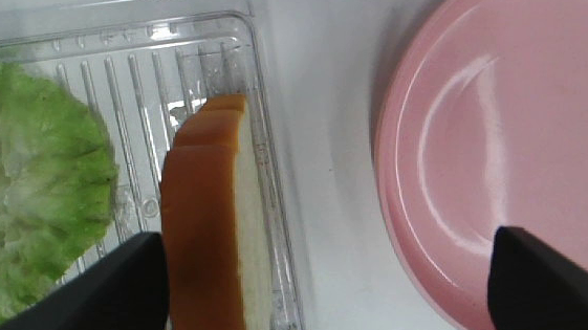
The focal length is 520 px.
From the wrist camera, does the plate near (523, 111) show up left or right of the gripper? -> For the plate near (523, 111), it's right.
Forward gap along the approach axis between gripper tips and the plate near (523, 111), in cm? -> Close to 16.2 centimeters.
